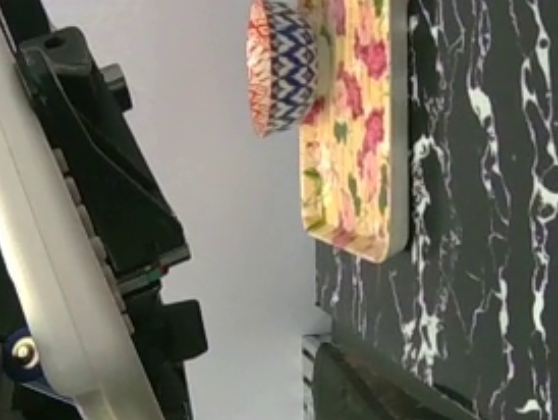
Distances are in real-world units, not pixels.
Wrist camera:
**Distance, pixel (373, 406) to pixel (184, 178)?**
about 66.8 cm

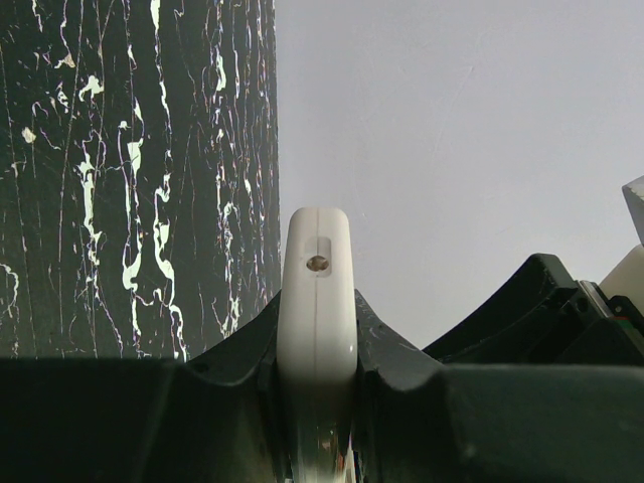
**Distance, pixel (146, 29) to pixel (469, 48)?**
about 58.7 cm

